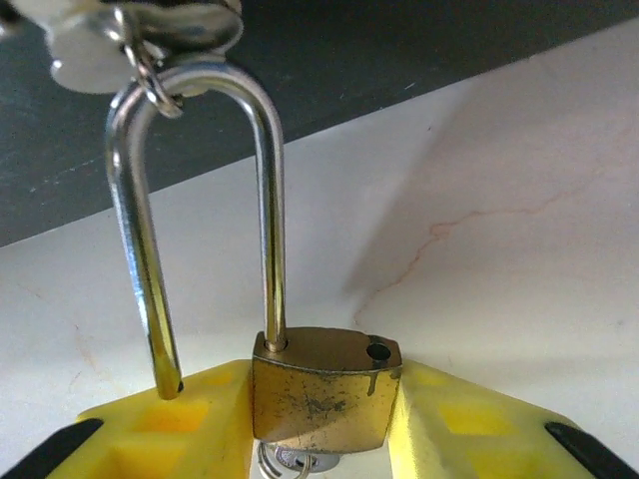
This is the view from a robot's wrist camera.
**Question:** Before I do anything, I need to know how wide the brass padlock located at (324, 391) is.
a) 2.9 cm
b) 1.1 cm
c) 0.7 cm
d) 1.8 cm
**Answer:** a

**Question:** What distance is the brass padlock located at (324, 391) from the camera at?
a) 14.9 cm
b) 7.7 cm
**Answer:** b

